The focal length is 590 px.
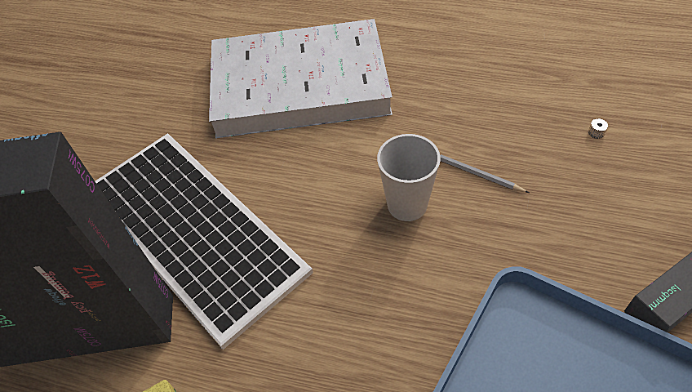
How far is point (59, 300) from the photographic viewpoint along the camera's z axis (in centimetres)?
54.2

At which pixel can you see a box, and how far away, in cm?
(68, 261), 49.2 cm

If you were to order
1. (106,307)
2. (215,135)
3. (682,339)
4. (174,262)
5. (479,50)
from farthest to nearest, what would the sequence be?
(479,50)
(215,135)
(174,262)
(682,339)
(106,307)

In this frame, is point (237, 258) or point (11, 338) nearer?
point (11, 338)

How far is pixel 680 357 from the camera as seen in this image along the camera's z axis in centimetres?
59.2

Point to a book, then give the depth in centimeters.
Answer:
[298, 78], 82.3 centimeters

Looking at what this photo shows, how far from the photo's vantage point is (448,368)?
57.8 cm

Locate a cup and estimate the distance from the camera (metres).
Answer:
[408, 166], 0.707 metres

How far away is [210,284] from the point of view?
0.665 meters

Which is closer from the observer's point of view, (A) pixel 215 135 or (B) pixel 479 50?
(A) pixel 215 135

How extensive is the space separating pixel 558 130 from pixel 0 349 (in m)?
0.705

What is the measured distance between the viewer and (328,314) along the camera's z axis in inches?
25.57

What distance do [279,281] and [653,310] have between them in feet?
1.270

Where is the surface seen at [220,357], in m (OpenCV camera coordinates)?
(-0.134, 0.172, 0.629)

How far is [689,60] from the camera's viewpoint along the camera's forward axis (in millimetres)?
839

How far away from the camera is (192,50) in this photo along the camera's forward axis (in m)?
0.928

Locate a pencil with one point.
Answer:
(481, 174)

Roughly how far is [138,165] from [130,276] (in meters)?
0.261

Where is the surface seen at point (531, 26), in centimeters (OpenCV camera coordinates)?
(28.5, -26.0, 90.6)

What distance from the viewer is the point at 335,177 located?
760mm

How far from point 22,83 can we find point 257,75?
38.2 cm
